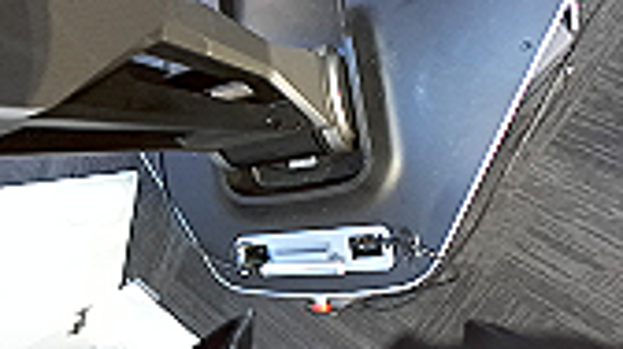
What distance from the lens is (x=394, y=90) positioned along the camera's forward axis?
1.292ft

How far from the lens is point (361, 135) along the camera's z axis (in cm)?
38.4

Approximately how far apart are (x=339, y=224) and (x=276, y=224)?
0.295ft

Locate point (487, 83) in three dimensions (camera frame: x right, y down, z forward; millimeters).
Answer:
(204, -104, 356)

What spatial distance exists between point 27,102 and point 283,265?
0.341 meters

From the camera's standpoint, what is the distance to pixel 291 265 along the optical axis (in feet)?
1.334

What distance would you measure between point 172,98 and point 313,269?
0.284 m

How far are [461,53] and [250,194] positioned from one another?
1.024ft

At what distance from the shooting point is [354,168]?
1.458 ft

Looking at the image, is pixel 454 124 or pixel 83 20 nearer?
pixel 83 20

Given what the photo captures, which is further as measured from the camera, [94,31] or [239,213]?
[239,213]

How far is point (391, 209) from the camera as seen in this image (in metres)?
0.393

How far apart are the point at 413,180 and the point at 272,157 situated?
6.75 inches

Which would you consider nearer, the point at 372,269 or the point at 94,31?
the point at 94,31

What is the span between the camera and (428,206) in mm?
376

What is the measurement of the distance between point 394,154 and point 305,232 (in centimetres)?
15.3

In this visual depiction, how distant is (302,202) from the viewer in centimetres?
43.3

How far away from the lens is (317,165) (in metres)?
0.467

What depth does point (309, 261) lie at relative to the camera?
1.323ft

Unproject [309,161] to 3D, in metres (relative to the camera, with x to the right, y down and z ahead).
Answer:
(0.010, -0.023, 0.470)

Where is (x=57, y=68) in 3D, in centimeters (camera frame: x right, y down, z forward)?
(-8.7, -3.9, 11.4)
